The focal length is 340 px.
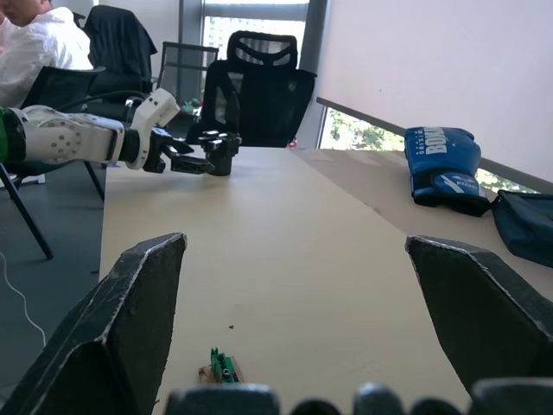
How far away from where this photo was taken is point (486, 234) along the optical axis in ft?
1.772

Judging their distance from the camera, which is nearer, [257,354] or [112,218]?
[257,354]

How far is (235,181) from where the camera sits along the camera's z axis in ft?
1.852

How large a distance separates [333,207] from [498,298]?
471 mm

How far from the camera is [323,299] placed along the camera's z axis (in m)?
0.322

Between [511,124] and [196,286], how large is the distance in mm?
930

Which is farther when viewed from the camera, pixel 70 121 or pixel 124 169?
pixel 124 169

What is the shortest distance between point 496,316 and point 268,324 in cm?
23.2

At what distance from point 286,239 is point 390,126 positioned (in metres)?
0.908

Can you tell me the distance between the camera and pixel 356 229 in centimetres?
47.5

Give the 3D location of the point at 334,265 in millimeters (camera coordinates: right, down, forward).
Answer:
(59, 67, 379)

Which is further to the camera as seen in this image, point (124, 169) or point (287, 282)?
point (124, 169)

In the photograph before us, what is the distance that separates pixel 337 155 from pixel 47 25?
130.2 centimetres

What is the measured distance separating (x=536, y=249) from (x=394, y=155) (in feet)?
1.622

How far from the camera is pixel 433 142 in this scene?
72.4cm

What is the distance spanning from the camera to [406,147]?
77.3 centimetres

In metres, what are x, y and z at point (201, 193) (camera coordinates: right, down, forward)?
(-0.117, -0.018, 0.500)

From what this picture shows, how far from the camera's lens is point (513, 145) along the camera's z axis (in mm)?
873

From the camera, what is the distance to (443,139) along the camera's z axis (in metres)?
0.726

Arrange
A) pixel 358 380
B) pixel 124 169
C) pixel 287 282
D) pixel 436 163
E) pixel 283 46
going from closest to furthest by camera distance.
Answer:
1. pixel 358 380
2. pixel 287 282
3. pixel 124 169
4. pixel 436 163
5. pixel 283 46

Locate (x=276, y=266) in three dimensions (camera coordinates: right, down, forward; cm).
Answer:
(-0.5, 6.4, 36.0)

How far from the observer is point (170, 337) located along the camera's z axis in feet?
0.286

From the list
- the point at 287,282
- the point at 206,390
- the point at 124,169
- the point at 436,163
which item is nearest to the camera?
the point at 206,390
